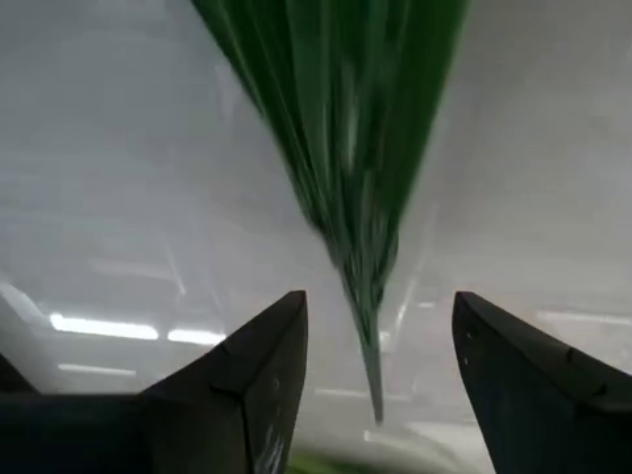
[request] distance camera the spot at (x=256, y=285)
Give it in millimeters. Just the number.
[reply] 146
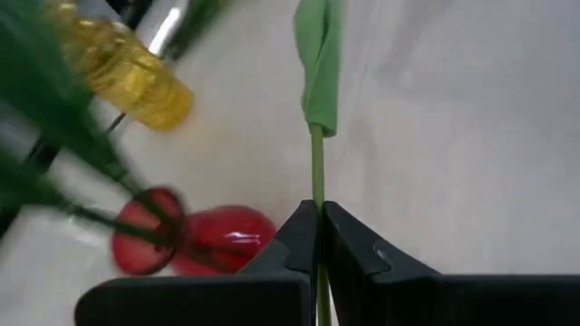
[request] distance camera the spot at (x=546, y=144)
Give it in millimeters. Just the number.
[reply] 188
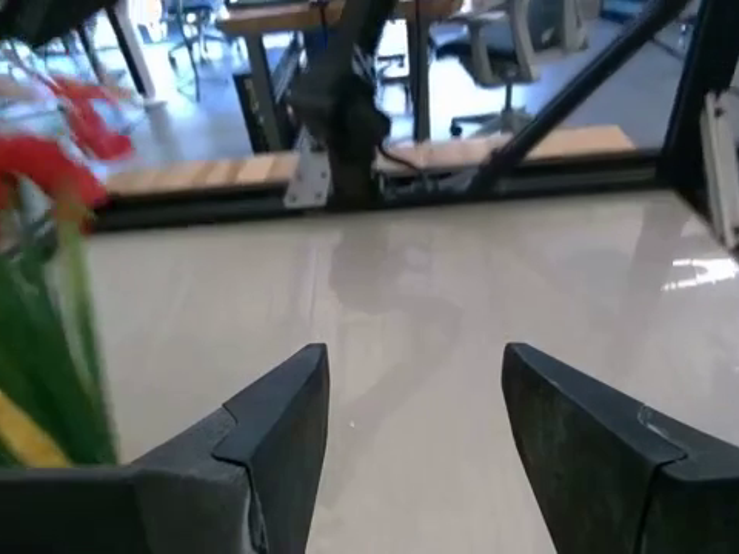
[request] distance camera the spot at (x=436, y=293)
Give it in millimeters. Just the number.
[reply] 472
